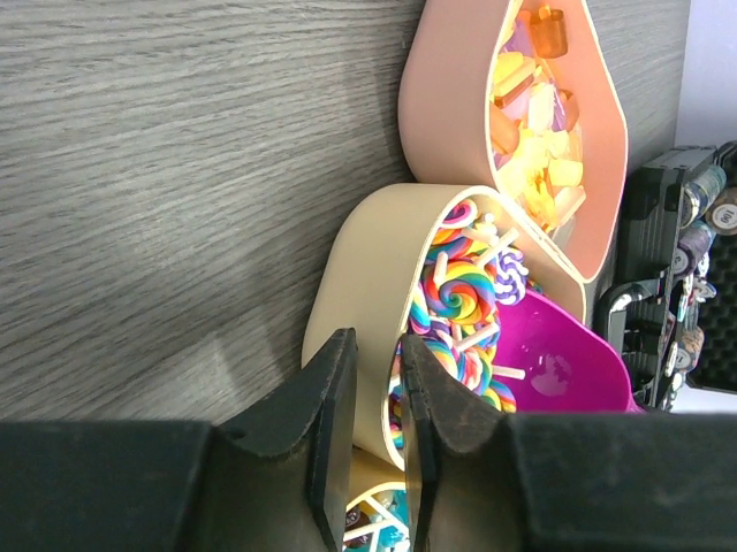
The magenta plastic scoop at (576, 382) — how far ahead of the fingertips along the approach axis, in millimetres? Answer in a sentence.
The approach depth from the fingertips to the magenta plastic scoop at (576, 382) is about 48 mm.

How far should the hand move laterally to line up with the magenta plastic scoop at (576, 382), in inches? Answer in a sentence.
The off-center distance of the magenta plastic scoop at (576, 382) from the gripper centerline is 4.2 in right.

